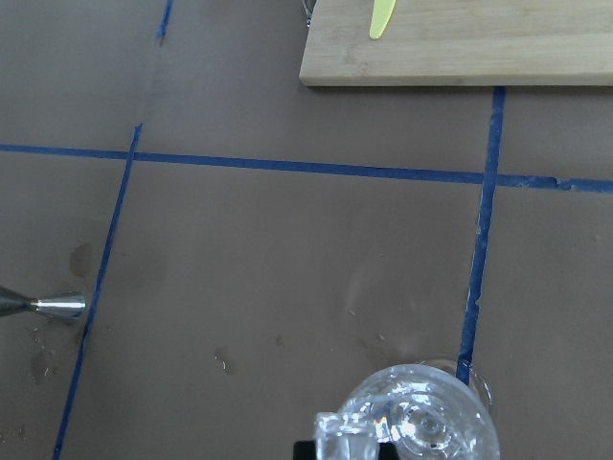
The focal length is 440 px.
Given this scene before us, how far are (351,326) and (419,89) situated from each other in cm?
22.5

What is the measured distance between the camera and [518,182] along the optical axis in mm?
361

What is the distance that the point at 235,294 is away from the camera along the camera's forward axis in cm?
44.0

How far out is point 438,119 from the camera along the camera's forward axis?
1.303ft

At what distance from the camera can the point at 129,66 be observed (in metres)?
0.563

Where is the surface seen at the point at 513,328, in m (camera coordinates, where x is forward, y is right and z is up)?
(0.342, 0.159, -0.077)

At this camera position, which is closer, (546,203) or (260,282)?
(546,203)

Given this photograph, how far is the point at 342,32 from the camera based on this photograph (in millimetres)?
433

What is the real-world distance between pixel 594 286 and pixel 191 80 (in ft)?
1.485

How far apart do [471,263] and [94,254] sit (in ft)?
1.371

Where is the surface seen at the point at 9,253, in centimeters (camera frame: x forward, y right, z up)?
(58.1, -39.3, -3.3)

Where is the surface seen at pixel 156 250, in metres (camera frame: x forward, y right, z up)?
(0.489, -0.167, -0.024)

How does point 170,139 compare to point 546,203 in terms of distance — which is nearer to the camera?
point 546,203

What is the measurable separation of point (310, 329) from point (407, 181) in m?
0.159

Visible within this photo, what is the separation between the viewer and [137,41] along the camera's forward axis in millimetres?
566

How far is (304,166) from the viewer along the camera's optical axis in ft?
1.440

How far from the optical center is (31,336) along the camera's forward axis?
0.536 metres

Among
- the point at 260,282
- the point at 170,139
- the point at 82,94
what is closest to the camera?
the point at 260,282

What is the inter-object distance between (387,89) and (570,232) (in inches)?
7.96

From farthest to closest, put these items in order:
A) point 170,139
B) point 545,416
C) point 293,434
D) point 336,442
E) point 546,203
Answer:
point 170,139 → point 293,434 → point 546,203 → point 545,416 → point 336,442

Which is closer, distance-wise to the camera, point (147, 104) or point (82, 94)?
point (147, 104)

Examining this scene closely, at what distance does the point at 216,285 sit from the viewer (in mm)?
450

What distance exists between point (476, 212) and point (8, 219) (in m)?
0.590
